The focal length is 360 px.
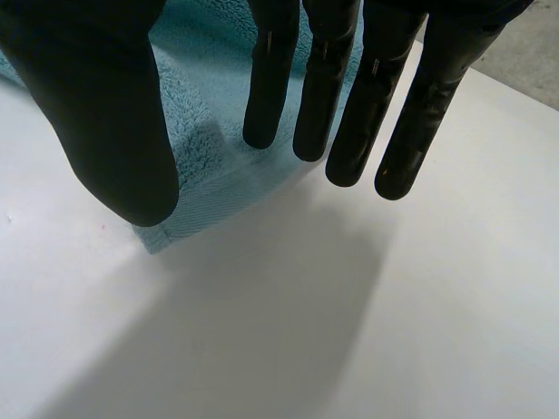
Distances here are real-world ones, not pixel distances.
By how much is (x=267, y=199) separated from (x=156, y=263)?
64 millimetres

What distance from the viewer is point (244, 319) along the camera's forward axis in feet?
0.458

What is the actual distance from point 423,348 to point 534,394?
2.25 inches

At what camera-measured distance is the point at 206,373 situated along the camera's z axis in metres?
0.125

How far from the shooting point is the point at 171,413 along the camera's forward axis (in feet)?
0.377

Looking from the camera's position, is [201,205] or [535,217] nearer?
[201,205]

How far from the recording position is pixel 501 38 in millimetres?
555

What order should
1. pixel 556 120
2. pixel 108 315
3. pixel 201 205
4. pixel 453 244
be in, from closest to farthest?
pixel 108 315 → pixel 201 205 → pixel 453 244 → pixel 556 120

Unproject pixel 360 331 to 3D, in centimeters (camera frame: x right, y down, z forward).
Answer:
(3.5, 5.2, 15.2)

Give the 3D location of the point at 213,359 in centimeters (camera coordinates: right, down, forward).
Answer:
(-2.4, 5.4, 12.8)

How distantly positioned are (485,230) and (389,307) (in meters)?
0.113

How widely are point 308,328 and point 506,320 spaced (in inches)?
4.41

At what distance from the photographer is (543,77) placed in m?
0.556

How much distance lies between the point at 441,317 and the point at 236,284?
100 mm

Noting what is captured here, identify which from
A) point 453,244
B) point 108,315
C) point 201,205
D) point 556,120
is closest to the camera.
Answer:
point 108,315

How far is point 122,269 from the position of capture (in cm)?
13.6

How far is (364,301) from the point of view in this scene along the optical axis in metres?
0.163

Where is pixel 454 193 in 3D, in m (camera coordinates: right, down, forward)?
(0.124, -0.011, 0.254)

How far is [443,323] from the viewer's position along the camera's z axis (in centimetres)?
16.9

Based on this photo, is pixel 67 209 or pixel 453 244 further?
pixel 453 244

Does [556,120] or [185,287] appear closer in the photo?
[185,287]

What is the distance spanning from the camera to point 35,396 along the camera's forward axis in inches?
4.19

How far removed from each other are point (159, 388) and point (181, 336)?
0.060 ft
